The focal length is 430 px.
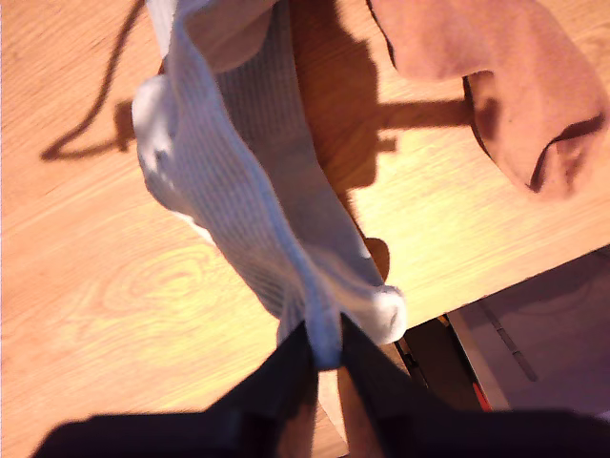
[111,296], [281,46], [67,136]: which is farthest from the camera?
[111,296]

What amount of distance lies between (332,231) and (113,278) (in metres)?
0.143

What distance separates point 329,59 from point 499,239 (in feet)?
0.476

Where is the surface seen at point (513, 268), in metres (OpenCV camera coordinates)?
(0.125, 0.021, 0.267)

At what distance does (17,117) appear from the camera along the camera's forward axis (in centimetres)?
24.2

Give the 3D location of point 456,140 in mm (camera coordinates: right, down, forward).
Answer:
(81, -53, 243)

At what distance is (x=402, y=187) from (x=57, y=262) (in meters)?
0.217

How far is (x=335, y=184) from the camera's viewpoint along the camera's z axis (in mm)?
253

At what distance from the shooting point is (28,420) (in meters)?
0.309

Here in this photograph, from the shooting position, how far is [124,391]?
0.300 meters

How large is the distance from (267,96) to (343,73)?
43 mm

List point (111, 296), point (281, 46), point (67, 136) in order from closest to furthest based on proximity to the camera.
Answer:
point (281, 46)
point (67, 136)
point (111, 296)

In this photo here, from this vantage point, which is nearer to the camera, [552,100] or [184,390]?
[552,100]

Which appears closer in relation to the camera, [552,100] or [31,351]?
[552,100]

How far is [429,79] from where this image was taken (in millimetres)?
221

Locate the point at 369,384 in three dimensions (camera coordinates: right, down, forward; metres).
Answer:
(0.012, 0.031, 0.089)

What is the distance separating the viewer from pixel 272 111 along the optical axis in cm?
23.1

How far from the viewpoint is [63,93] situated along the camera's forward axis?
0.238 metres

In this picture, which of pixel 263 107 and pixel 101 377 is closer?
pixel 263 107

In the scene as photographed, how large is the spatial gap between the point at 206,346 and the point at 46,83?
0.182 meters

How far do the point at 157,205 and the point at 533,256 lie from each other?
0.229 meters

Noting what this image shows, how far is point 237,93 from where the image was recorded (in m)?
0.225

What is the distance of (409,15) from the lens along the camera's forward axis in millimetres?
205
